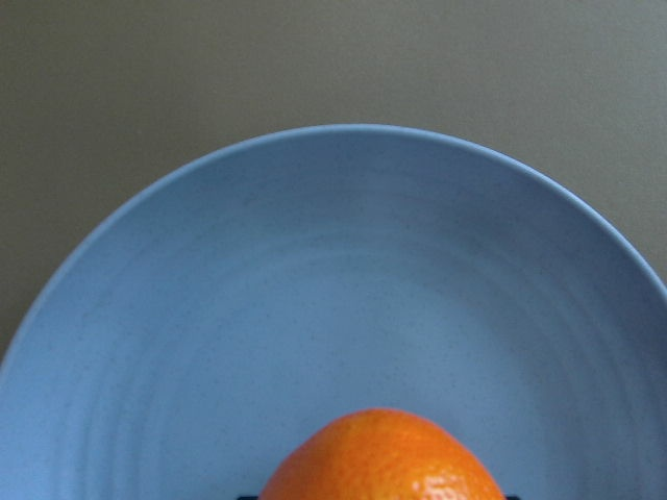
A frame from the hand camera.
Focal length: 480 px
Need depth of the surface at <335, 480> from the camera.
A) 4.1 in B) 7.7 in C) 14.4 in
A) 4.1 in
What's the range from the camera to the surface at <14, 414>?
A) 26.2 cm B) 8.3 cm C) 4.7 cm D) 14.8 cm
D) 14.8 cm
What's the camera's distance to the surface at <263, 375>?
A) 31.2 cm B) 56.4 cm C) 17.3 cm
C) 17.3 cm
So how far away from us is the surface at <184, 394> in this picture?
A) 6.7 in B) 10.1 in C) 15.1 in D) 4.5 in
A) 6.7 in
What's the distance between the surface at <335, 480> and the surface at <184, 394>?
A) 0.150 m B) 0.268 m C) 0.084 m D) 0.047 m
C) 0.084 m
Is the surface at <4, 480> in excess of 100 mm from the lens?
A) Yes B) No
A) Yes
